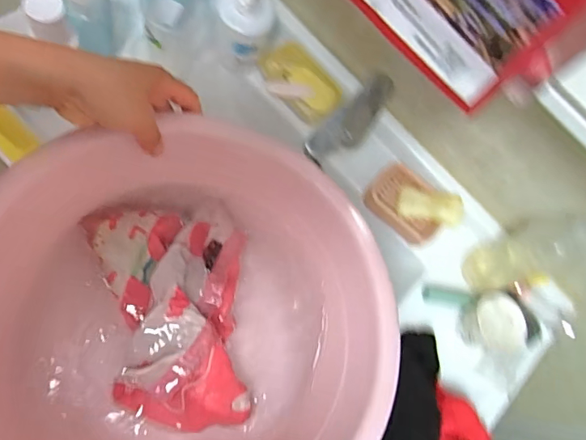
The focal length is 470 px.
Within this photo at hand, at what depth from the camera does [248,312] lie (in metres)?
0.56

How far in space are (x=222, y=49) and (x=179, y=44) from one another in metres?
0.07

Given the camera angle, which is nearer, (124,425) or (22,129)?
(124,425)

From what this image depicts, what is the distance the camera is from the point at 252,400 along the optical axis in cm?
49.1

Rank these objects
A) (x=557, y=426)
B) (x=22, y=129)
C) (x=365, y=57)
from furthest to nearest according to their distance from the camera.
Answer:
1. (x=557, y=426)
2. (x=365, y=57)
3. (x=22, y=129)

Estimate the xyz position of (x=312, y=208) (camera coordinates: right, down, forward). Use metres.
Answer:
(0.020, -0.012, 0.493)

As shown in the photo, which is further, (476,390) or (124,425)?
(476,390)

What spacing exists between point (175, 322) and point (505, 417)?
2.831 feet

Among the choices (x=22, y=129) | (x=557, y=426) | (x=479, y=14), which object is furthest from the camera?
(x=557, y=426)

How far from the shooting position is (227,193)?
0.52 meters

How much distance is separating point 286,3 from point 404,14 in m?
0.36

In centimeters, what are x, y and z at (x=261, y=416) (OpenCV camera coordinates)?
(-3.4, 21.5, 51.3)

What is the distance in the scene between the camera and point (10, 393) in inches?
14.80

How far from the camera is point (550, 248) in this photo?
0.65m

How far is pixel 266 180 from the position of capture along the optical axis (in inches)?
19.32

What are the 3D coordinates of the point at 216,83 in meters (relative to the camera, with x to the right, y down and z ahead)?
(-0.123, -0.220, 0.757)

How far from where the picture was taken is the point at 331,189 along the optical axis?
474 mm

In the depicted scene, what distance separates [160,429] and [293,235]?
247 mm

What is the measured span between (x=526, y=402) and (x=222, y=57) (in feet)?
2.99

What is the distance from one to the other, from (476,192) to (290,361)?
1.286ft

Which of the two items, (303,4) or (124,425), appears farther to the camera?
(303,4)

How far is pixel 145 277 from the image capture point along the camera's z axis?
487mm

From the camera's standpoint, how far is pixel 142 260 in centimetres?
48.0
